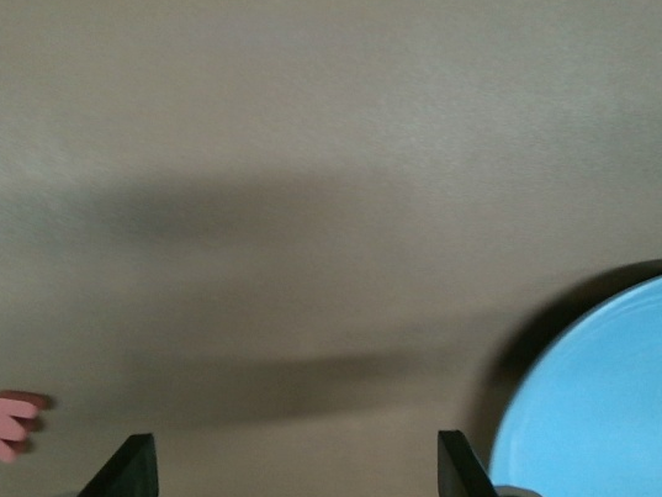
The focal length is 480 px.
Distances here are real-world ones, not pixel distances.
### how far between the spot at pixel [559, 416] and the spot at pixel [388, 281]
About 4 inches apart.

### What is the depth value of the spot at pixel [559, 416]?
It's roughly 9 inches from the lens.

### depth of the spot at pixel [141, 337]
Roughly 9 inches.

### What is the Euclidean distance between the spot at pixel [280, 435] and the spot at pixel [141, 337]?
Just about 3 inches.

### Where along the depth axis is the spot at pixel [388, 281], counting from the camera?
I'd estimate 9 inches.

